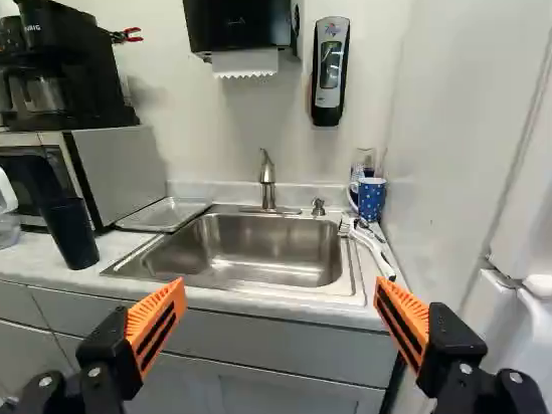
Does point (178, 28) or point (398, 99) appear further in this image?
point (178, 28)

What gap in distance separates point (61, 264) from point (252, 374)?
1.877ft

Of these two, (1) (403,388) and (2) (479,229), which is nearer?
(2) (479,229)

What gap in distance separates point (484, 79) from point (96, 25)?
1028 mm

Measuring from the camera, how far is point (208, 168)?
1075 millimetres

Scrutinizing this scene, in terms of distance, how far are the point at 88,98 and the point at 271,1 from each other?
2.015 feet

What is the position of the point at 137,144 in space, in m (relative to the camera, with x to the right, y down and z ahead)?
(-0.514, -0.230, 0.917)

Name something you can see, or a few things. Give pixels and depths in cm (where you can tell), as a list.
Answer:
- white-handled brush [374, 246]: 62.1 cm
- blue dotted mug [369, 201]: 79.9 cm
- clear glass [361, 162]
- metal sink [266, 253]: 94.6 cm
- shallow tray [163, 215]: 95.3 cm
- tall black cup [70, 233]: 56.3 cm

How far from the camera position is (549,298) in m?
0.21

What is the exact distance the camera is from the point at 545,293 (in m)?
0.21

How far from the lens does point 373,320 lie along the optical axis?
0.43 metres

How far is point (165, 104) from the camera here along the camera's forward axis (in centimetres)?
101.8

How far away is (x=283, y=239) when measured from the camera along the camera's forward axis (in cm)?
92.1

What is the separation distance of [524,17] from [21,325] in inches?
47.98

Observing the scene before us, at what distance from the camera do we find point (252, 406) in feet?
1.92

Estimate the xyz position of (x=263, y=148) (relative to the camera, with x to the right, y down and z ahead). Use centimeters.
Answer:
(-4.9, -23.4, 100.3)

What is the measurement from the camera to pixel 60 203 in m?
0.60

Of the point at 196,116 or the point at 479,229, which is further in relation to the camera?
the point at 196,116
